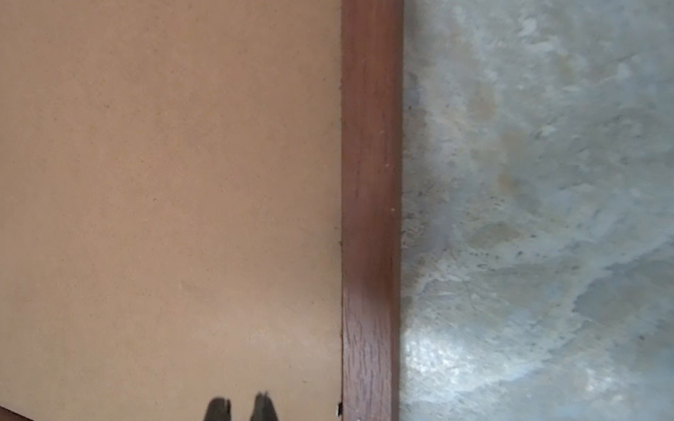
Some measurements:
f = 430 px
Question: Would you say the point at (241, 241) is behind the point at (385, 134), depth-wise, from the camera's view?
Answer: yep

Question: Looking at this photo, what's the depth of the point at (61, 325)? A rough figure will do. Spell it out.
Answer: nineteen centimetres

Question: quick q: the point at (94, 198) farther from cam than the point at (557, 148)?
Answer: yep

